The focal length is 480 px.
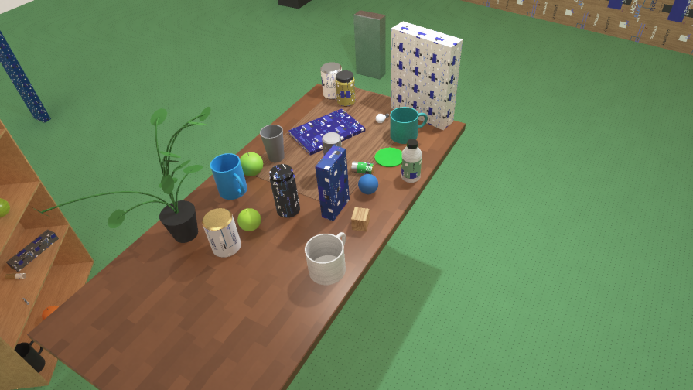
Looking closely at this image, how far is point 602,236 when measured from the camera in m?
2.19

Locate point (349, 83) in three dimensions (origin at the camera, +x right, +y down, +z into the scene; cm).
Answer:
(0.9, -37.3, 162.4)

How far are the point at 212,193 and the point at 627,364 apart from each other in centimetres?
158.0

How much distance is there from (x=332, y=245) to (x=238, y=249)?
0.25m

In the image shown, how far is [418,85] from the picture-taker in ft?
4.99

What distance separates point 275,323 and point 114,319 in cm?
37.8

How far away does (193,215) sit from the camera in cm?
123.1

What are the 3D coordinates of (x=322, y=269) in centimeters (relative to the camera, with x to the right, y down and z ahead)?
(-5.4, 17.1, 110.4)

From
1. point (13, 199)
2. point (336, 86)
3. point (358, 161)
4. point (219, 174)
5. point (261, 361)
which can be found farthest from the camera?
point (13, 199)

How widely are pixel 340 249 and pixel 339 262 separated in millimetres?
54

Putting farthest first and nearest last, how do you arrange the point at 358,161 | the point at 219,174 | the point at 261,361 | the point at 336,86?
the point at 336,86
the point at 358,161
the point at 219,174
the point at 261,361

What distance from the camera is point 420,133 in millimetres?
1554

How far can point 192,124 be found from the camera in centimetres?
106.0

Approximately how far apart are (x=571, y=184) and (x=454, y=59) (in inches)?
54.05

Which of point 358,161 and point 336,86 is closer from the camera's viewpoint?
point 358,161

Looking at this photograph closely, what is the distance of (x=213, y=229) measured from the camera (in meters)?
1.15

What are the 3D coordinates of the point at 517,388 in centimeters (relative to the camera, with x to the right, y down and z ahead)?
(60.8, 68.7, 171.4)

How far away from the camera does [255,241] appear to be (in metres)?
1.26

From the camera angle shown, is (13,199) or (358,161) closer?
(358,161)

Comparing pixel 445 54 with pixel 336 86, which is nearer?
pixel 445 54

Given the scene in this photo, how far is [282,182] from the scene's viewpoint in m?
1.22

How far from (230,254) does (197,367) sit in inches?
11.69

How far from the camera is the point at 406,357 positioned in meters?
1.82
